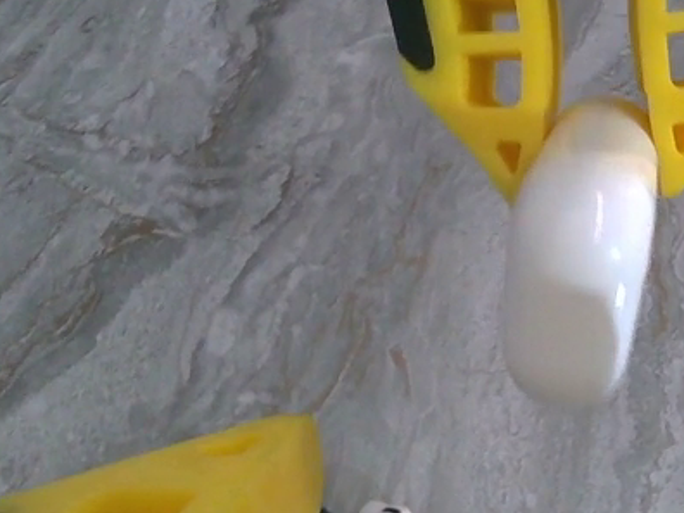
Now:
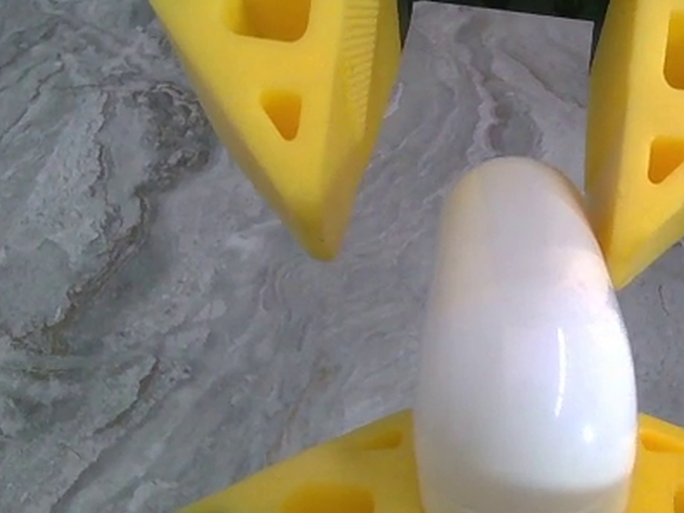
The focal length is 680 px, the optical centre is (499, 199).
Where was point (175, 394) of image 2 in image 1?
[311, 195]
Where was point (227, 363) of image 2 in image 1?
[351, 167]
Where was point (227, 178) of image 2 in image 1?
out of view
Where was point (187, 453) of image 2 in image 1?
[328, 242]
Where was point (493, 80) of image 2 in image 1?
out of view
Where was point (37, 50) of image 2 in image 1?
out of view
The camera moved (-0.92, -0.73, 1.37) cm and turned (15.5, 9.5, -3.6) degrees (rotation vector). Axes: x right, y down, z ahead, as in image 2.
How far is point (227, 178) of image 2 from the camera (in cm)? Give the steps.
Match in image 1: out of view, so can't triangulate
Depth ~ 40.8 cm
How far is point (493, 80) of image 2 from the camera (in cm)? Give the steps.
Match in image 1: out of view, so can't triangulate
Depth ~ 48.5 cm
